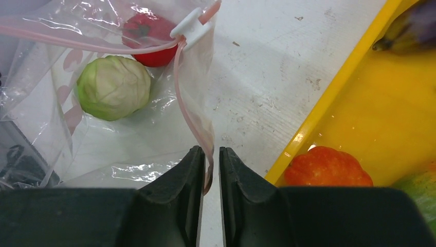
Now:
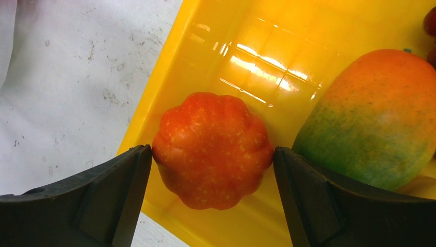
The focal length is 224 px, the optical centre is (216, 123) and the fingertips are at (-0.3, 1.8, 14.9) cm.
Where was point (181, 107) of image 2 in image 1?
[317, 155]
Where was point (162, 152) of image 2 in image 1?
[308, 182]
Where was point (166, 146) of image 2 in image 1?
[311, 179]
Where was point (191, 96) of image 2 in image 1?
[322, 148]
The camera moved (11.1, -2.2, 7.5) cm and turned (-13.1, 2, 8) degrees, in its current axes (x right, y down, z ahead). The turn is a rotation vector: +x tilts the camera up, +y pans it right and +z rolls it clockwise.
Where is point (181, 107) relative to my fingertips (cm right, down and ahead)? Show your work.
Match in image 1: (317, 155)
Lens distortion: small
Corrected for the turn = (317, 155) rotated by (13.1, -2, -8) degrees = (308, 90)
Disparity in x = 308 − 181 = 127 px
Pixels from centre = 308 − 216 = 92 px
Depth = (focal length × move right − pixels from centre × move ahead) ÷ disparity = (224 × 11.1 − 92 × 7.5) ÷ 127 = (2486.4 − 690) ÷ 127 = 1796.4 ÷ 127 = 14.1 cm
Right of the camera = (x − centre x) × depth ÷ focal length = (181 − 216) × 14.1 ÷ 224 = -2.2 cm
Down from the camera = (y − centre y) × depth ÷ focal length = (107 − 123) × 14.1 ÷ 224 = -1.0 cm
From the fingertips = (right, down, depth) − fingertips = (-2.2, -1.0, 14.1) − (-0.3, 1.8, 14.9) = (-1.9, -2.8, -0.8) cm
Between the fingers? no
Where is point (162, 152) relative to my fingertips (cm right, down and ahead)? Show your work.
Match in image 1: (308, 182)
Lens distortion: small
Corrected for the turn = (308, 182) rotated by (13.1, -2, -8) degrees = (300, 117)
Disparity in x = 300 − 162 = 138 px
Pixels from centre = 300 − 216 = 84 px
Depth = (focal length × move right − pixels from centre × move ahead) ÷ disparity = (224 × 11.1 − 84 × 7.5) ÷ 138 = (2486.4 − 630) ÷ 138 = 1856.4 ÷ 138 = 13.5 cm
Right of the camera = (x − centre x) × depth ÷ focal length = (162 − 216) × 13.5 ÷ 224 = -3.3 cm
Down from the camera = (y − centre y) × depth ÷ focal length = (152 − 123) × 13.5 ÷ 224 = 1.7 cm
From the fingertips = (right, down, depth) − fingertips = (-3.3, 1.7, 13.5) − (-0.3, 1.8, 14.9) = (-3.0, -0.1, -1.4) cm
Between the fingers? maybe
